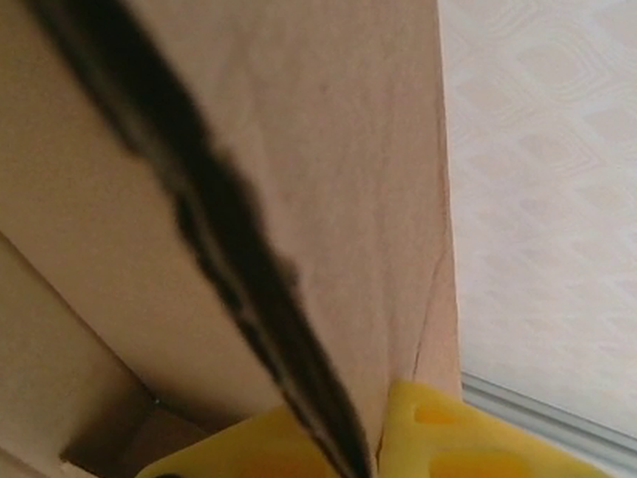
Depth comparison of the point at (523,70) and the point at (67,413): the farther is the point at (523,70).
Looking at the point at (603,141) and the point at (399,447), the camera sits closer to the point at (399,447).
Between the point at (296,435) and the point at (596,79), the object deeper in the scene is the point at (596,79).
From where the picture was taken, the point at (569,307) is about 48 cm away.
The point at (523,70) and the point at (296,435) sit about 26 cm from each other.
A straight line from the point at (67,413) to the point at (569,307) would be 38 cm long.
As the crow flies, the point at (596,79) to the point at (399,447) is 25 cm.
